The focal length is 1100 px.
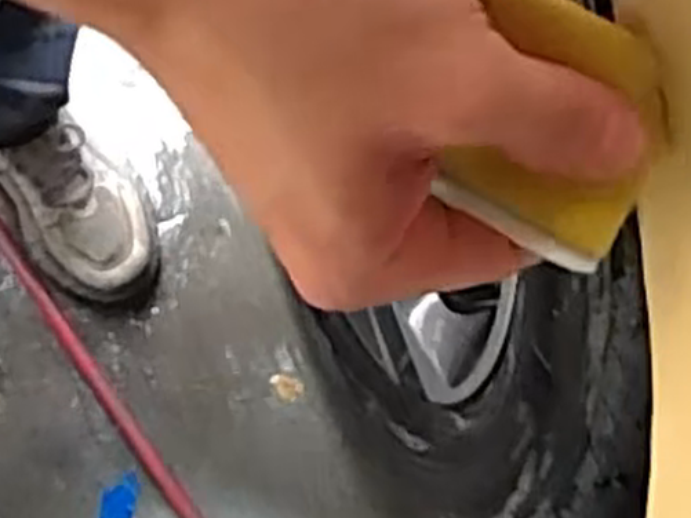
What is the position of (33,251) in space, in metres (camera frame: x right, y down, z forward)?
(-0.259, -0.007, 0.892)

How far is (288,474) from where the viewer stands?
2.864ft

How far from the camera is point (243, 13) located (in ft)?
0.68

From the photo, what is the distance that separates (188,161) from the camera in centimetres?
96.7

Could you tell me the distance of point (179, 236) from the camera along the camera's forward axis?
92.8cm

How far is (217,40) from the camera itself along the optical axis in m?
0.21

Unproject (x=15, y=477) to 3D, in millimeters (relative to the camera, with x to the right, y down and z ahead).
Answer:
(-263, 174, 839)

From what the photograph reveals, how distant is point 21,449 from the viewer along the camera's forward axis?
84.8cm

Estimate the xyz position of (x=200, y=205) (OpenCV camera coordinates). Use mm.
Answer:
(-125, -46, 944)

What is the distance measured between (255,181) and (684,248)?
0.334ft

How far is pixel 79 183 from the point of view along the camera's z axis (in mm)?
869

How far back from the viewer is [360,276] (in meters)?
0.24

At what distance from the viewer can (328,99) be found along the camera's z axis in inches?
8.40
